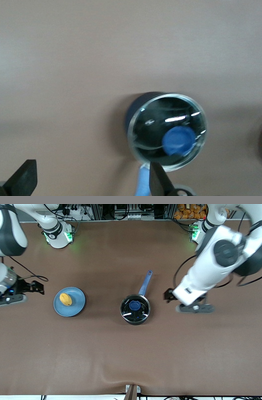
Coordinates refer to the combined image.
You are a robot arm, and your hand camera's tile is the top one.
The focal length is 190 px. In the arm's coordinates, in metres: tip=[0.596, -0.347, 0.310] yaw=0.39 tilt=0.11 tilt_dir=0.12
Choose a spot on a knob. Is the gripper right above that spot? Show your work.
Knob: at (179, 141)
Going straight down, the gripper lands at: (88, 110)
Gap right in the image: about 0.171 m
Gap up in the image: about -0.044 m
Image right, in the arm's axes = (cos(yaw), sin(yaw)) = (cos(0.39), sin(0.39)) = (0.925, 0.380)
Image up, in the arm's axes = (-sin(yaw), cos(yaw)) = (-0.380, 0.925)
Move = gap right * image right + gap up * image up = 0.171 * (0.925, 0.380) + (-0.044) * (-0.380, 0.925) = (0.175, 0.024) m
Target = tip + move = (0.596, -0.347) + (0.175, 0.024) = (0.771, -0.323) m
Distance to move = sqrt(0.175^2 + 0.024^2) = 0.177 m
Lined up (within 0.02 m)? 0.177 >= 0.02, so no
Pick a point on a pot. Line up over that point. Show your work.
Pot: at (153, 122)
Going straight down, the gripper lands at: (88, 110)
Gap right in the image: about 0.148 m
Gap up in the image: about -0.025 m
Image right, in the arm's axes = (cos(yaw), sin(yaw)) = (cos(0.39), sin(0.39)) = (0.925, 0.380)
Image up, in the arm's axes = (-sin(yaw), cos(yaw)) = (-0.380, 0.925)
Move = gap right * image right + gap up * image up = 0.148 * (0.925, 0.380) + (-0.025) * (-0.380, 0.925) = (0.146, 0.033) m
Target = tip + move = (0.596, -0.347) + (0.146, 0.033) = (0.742, -0.314) m
Distance to move = sqrt(0.146^2 + 0.033^2) = 0.150 m
Lined up before moving (within 0.02 m)? 0.150 >= 0.02, so no
